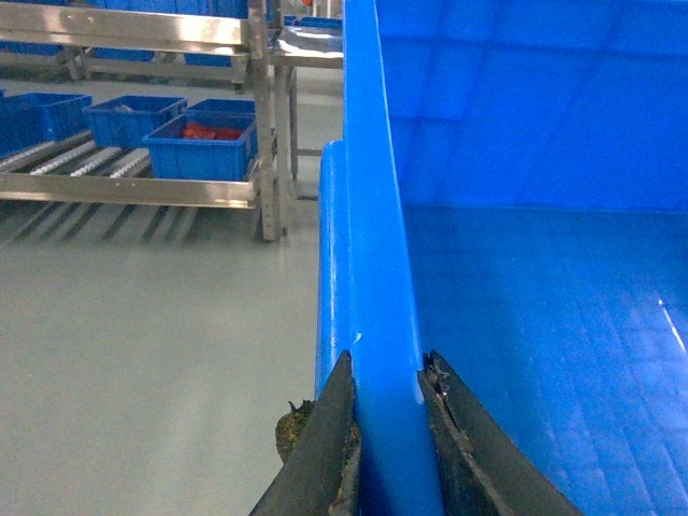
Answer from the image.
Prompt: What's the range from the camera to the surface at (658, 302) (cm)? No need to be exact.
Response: roughly 30 centimetres

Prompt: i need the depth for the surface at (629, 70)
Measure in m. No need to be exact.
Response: roughly 0.24 metres

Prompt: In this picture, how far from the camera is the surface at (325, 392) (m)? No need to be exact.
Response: roughly 0.08 metres

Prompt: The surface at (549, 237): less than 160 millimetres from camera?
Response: no

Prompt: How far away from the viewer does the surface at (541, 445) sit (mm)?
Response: roughly 236 millimetres

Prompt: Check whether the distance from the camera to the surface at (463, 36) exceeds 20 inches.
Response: no

